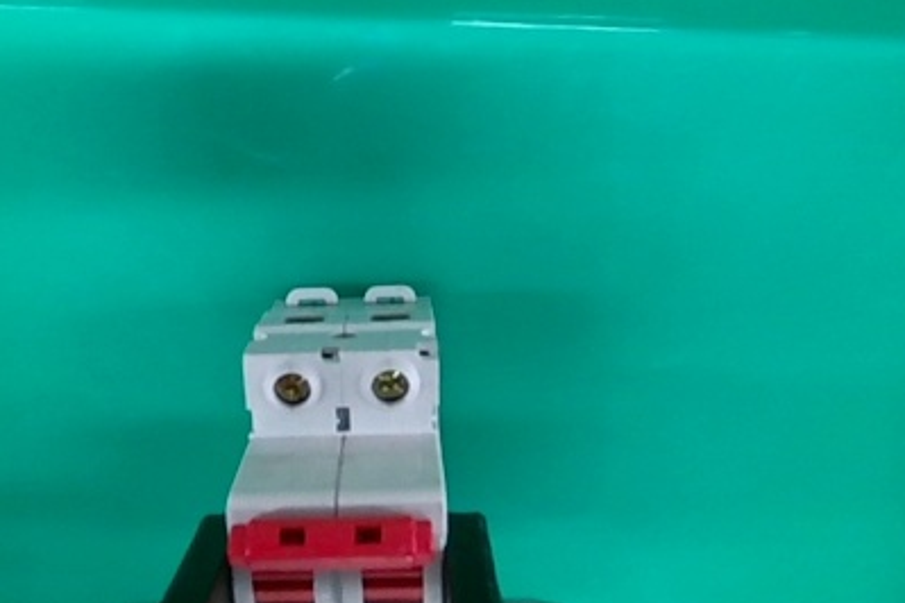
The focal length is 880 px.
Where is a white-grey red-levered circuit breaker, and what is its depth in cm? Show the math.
Pixel: (336, 499)
Opposite edges: (227, 510), (445, 503)
Size in pixels = sqrt((445 - 227)^2 + (510 - 503)^2) = 218 px
Actual size: about 3.5 cm
Depth = focal length * actual size / size in pixels = 880 * 3.5 / 218 = 14.1 cm
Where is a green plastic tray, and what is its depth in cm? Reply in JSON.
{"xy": [745, 175], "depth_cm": 19.4}
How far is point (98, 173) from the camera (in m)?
0.194
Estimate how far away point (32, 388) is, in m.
0.206
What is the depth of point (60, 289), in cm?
20.0
